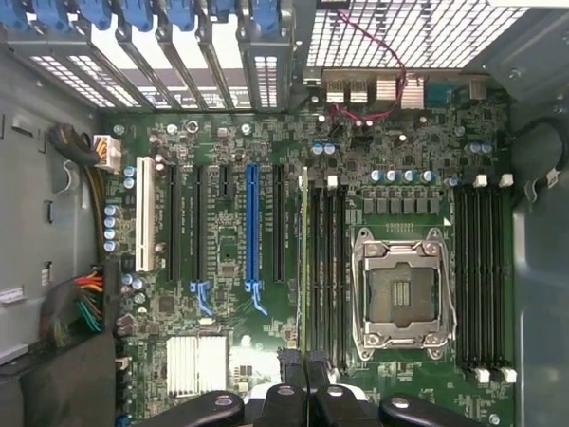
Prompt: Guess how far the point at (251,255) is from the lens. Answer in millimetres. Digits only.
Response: 284

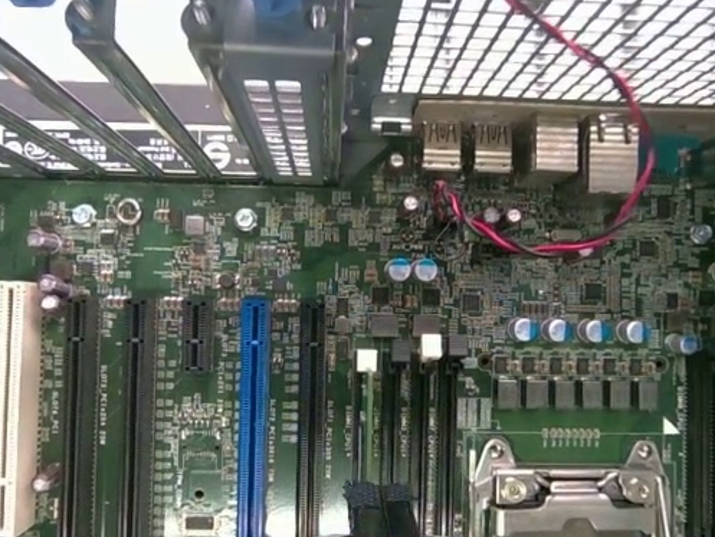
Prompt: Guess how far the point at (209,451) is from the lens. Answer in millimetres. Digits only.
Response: 202

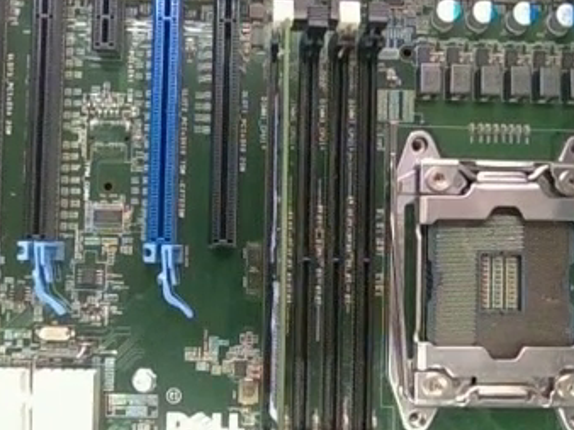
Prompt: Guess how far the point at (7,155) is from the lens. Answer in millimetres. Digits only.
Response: 227

